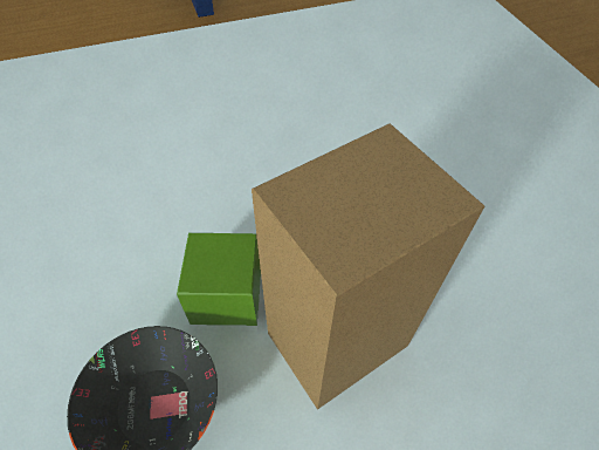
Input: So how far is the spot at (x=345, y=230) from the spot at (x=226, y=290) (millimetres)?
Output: 162
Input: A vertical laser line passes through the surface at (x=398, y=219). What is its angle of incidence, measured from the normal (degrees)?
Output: 0
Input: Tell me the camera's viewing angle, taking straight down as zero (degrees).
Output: 36
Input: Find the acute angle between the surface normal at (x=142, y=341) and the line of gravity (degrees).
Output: 51
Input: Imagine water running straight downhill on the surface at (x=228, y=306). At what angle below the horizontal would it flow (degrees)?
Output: 90
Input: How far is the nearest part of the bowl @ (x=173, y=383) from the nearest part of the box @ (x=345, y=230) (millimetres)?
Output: 53
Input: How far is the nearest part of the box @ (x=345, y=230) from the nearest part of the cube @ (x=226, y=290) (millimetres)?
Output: 12
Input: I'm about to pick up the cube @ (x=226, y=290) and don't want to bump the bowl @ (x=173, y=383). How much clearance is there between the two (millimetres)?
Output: 19
